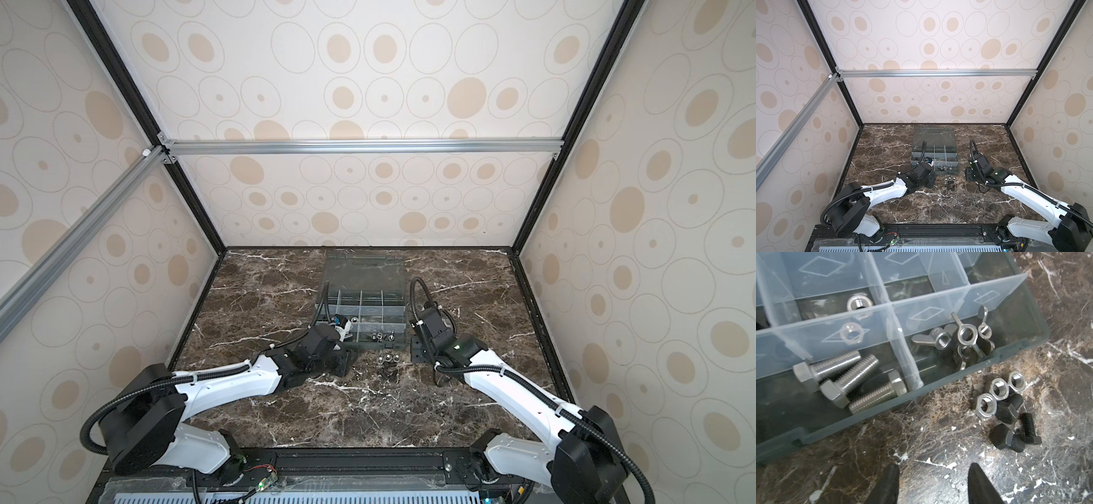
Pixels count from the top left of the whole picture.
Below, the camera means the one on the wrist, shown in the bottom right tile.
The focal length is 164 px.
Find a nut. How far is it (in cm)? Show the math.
Position in the image: (857, 304)
Endpoints: (847, 303), (869, 299)
Apparent size = √((869 - 847)² + (303 - 299)²) = 22 px
True size ≈ 2.2 cm
Distance from the camera = focal length × true size / apparent size = 164 × 2.2 / 22 = 16.4 cm
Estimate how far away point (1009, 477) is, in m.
0.176
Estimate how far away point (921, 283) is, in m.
0.200
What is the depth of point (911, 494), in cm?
15.0
